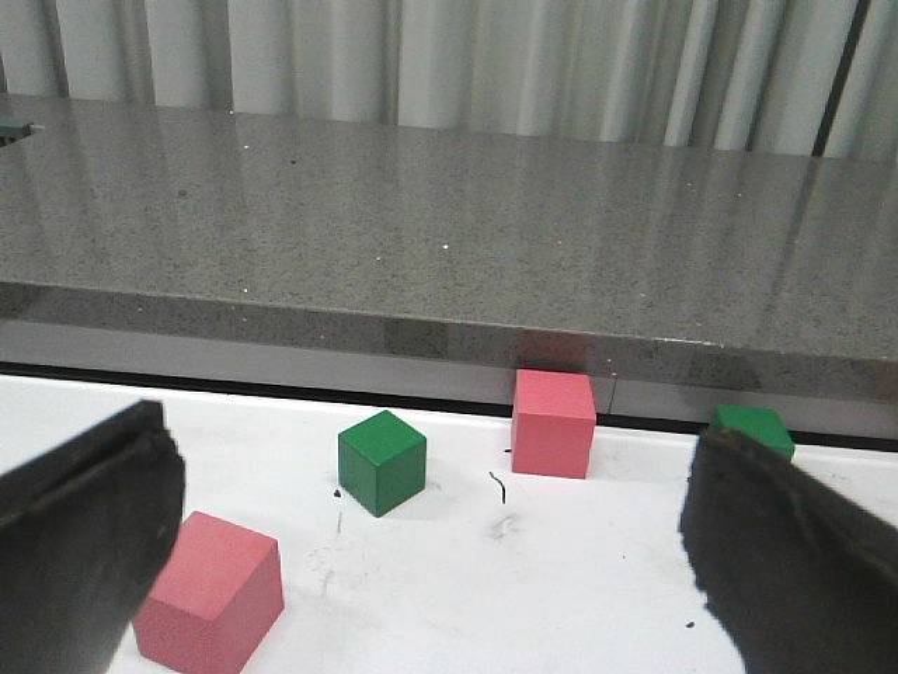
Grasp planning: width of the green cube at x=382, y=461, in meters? 0.076 meters
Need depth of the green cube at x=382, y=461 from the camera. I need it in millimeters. 482 millimeters
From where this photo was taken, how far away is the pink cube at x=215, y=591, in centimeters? 36.8 centimeters
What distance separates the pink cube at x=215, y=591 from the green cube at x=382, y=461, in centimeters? 14.4 centimeters
